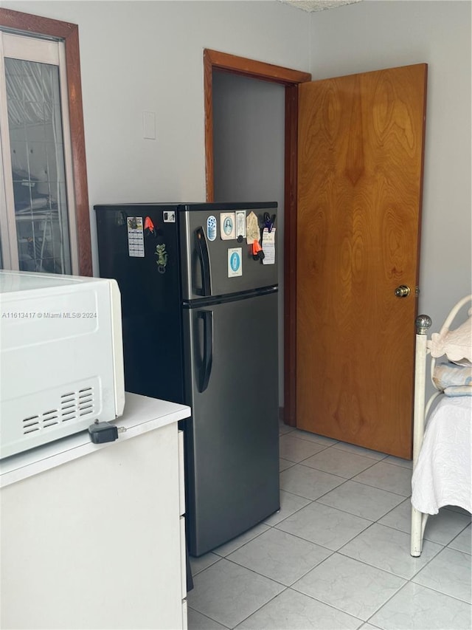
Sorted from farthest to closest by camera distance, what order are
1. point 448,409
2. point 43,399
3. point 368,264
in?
1. point 368,264
2. point 448,409
3. point 43,399

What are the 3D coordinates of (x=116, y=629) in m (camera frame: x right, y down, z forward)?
(-0.31, 0.80, 1.59)

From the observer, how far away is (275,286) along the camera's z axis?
8.87 ft

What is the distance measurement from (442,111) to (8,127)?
6.89 ft

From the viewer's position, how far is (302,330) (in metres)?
3.79

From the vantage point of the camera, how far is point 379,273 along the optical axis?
134 inches

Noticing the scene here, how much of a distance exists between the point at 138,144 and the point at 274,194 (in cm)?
138

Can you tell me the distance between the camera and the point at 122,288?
8.42 feet

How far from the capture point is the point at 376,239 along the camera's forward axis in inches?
133

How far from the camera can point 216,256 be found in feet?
7.86

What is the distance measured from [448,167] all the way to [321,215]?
28.7 inches

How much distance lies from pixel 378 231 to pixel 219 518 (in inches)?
67.9

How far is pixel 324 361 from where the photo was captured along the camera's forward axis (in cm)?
371

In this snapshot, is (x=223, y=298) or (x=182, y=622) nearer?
(x=182, y=622)

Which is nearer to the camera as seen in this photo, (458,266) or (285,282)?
(458,266)

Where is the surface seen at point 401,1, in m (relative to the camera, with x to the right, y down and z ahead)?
(0.86, -1.62, 3.24)

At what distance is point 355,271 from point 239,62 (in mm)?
1267

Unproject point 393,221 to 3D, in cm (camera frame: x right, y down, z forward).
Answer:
(83, -50, 330)

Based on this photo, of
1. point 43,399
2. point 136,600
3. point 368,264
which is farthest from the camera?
point 368,264

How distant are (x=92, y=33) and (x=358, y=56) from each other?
1.61 meters

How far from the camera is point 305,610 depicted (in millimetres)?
2186

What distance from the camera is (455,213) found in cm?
320

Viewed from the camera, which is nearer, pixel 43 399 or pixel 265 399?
pixel 43 399
